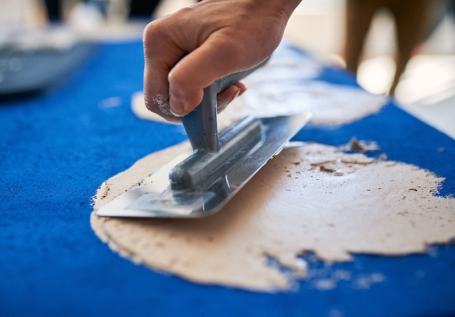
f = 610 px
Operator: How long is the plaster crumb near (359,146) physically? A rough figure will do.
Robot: Approx. 4 cm.
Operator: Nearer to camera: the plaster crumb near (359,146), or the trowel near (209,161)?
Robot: The trowel.
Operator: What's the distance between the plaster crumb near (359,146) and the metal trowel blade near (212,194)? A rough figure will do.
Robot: Approx. 20 cm.
